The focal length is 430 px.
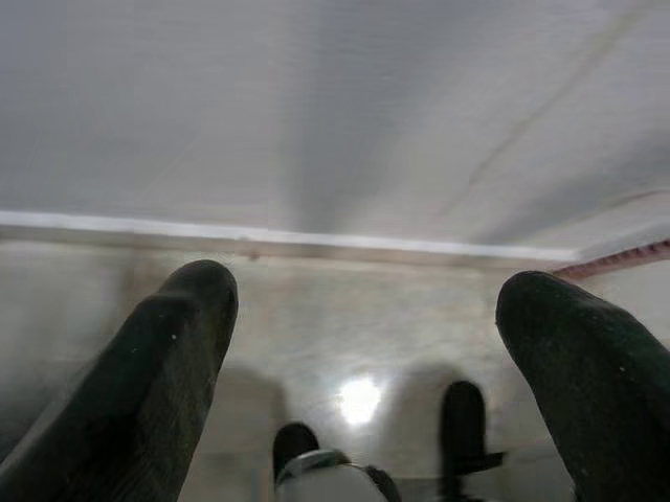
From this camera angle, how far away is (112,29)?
0.205 m

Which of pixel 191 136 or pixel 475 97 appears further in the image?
pixel 191 136

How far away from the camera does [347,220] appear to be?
1.680 ft

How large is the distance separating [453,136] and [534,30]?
106 mm

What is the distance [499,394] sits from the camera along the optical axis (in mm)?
687

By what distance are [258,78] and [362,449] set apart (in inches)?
22.68

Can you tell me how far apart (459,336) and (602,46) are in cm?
52.5

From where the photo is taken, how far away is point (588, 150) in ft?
1.055

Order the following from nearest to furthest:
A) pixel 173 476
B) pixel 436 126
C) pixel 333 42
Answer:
1. pixel 173 476
2. pixel 333 42
3. pixel 436 126

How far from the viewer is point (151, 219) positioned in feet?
1.735

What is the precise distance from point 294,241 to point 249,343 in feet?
0.576

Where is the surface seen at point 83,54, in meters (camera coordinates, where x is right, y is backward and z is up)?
(-0.137, -0.223, 0.104)

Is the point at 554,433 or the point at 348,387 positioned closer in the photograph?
the point at 554,433

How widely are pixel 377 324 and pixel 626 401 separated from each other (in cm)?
61.0

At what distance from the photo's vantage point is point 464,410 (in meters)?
0.680

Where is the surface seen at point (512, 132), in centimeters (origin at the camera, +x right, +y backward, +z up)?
(12.1, -29.9, 8.4)

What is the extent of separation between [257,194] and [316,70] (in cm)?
20.3

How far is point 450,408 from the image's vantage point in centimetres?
67.3

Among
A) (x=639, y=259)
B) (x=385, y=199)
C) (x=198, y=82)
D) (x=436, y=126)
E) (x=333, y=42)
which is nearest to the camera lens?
(x=333, y=42)

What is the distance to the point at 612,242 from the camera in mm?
563

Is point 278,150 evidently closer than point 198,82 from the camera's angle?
No

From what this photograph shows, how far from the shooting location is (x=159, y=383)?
61 mm

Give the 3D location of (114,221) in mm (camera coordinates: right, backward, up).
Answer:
(-286, -532, 38)
